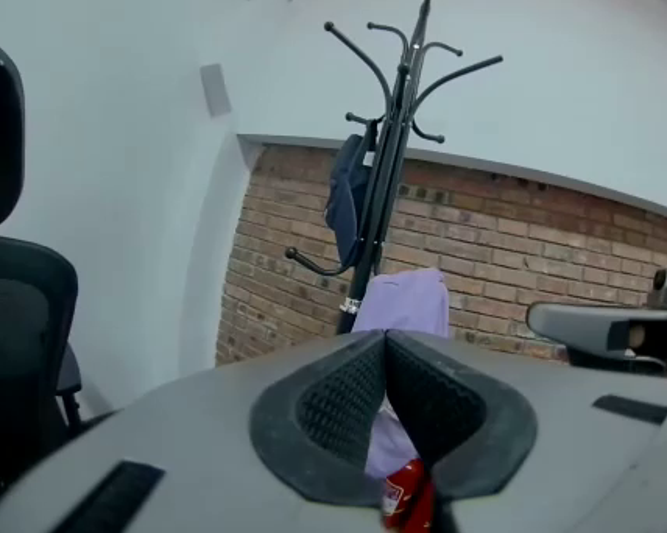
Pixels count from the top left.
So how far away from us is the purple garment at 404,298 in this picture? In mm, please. Its depth is about 323 millimeters.
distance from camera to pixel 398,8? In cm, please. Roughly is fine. Maybe 62 centimeters.
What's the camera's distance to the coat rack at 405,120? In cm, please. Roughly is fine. That's 37 centimeters.
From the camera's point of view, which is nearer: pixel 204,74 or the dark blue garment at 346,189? The dark blue garment at 346,189 is nearer the lens.
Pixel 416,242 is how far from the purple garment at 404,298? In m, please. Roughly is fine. About 0.51 meters, straight-line.
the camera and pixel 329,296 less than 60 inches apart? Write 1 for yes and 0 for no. 1
